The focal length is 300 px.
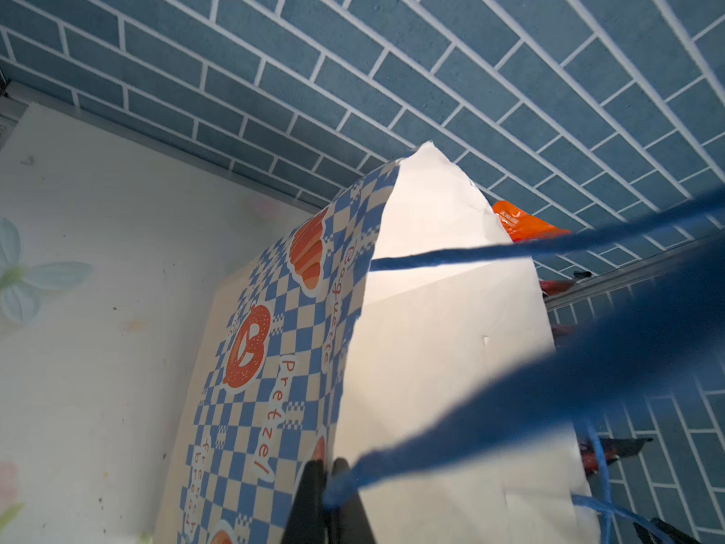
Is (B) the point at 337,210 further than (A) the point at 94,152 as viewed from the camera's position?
No

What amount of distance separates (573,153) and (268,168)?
18.98 inches

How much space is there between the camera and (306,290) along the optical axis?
0.14 meters

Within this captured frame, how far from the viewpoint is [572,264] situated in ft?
2.67

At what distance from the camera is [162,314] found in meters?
0.35

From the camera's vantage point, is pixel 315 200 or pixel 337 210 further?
pixel 315 200

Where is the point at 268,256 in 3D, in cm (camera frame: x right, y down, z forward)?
(-6.4, -0.9, 19.7)

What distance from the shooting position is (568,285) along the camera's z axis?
0.89 metres

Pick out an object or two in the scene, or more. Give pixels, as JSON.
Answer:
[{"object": "blue cord handle", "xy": [489, 423]}]

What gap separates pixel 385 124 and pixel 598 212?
1.516ft

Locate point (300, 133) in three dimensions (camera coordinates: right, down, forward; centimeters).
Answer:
(-9.6, -19.2, 45.8)

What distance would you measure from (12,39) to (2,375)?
0.38m

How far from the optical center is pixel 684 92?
452mm

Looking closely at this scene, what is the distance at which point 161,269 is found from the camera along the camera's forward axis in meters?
0.37

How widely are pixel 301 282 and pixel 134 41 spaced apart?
416 millimetres

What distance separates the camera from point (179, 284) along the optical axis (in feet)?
1.24

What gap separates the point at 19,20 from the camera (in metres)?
0.33

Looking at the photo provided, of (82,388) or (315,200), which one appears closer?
(82,388)
